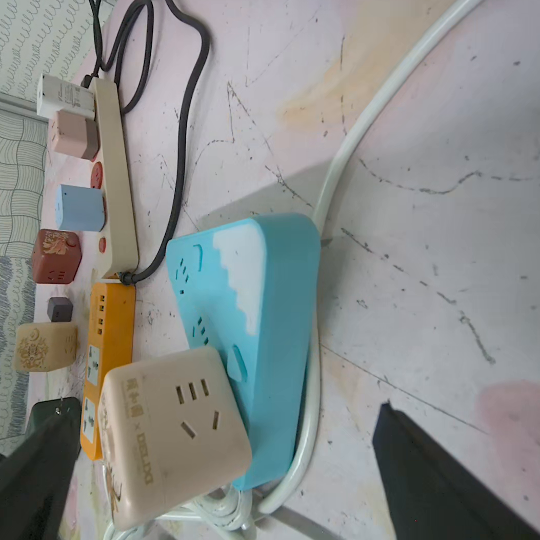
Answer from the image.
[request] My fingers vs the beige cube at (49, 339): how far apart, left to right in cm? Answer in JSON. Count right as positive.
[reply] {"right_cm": -22.9}
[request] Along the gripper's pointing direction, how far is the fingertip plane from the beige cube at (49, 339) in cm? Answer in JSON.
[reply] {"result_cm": 28.6}
